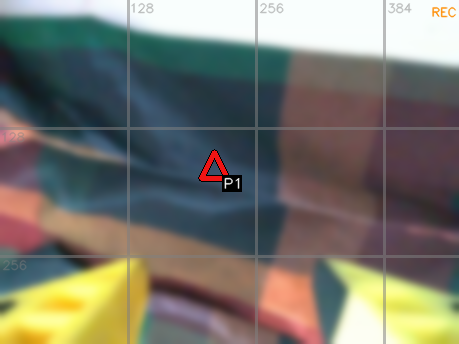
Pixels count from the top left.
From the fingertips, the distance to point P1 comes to 3.8 in.
